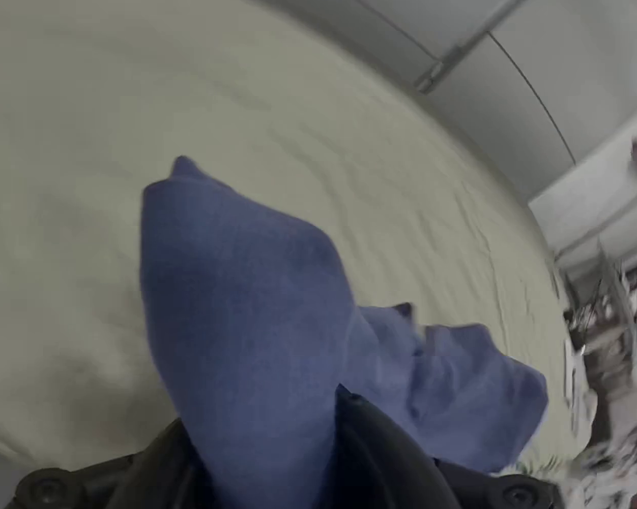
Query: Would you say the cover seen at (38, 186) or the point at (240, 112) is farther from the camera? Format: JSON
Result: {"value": "point at (240, 112)"}
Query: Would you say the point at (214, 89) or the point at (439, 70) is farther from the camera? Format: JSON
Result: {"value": "point at (439, 70)"}
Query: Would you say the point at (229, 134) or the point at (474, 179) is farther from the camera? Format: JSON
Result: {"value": "point at (474, 179)"}
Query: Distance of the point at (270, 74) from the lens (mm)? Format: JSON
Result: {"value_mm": 357}
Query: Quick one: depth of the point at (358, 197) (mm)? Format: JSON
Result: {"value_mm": 321}
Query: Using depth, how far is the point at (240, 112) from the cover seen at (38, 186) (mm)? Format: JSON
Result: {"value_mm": 213}
